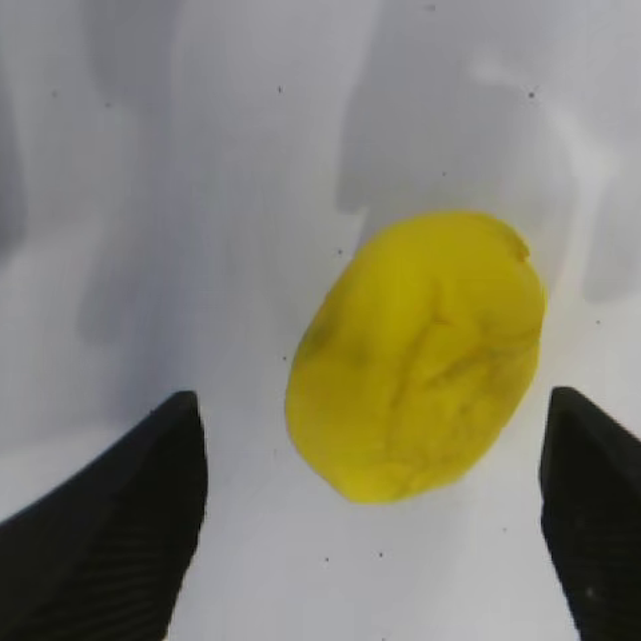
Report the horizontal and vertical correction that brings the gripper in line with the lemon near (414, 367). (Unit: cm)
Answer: 1.0 centimetres right and 0.4 centimetres up to line up with the lemon near (414, 367).
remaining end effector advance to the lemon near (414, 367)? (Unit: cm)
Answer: 1.7 centimetres more.
